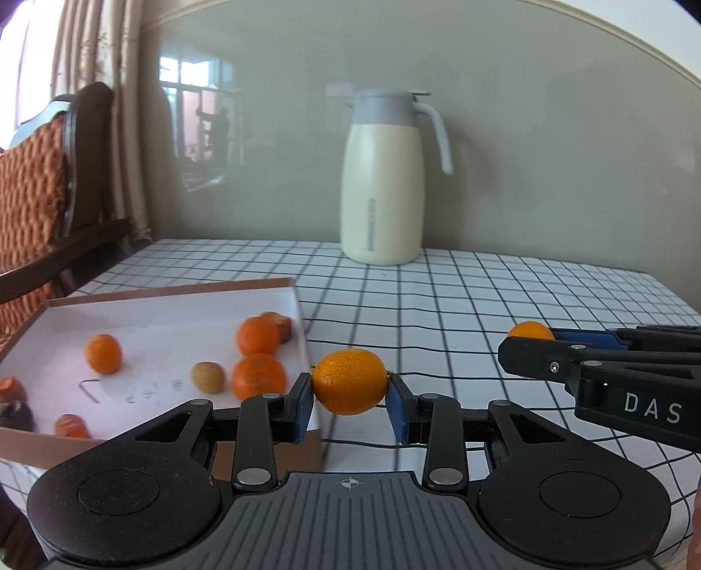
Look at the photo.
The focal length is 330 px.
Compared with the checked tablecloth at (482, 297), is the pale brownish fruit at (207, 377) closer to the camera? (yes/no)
yes
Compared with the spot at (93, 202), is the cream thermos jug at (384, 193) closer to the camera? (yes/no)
yes
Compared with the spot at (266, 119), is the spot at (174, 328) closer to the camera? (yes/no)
yes
